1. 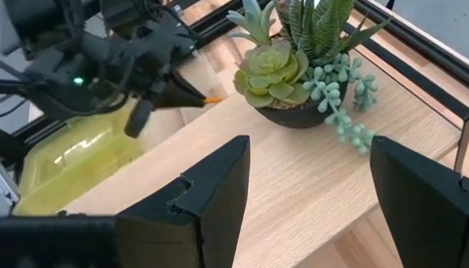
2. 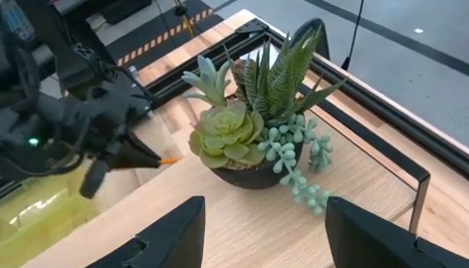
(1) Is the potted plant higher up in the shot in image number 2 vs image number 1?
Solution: no
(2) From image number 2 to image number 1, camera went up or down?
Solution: down
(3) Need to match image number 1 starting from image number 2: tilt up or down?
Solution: down
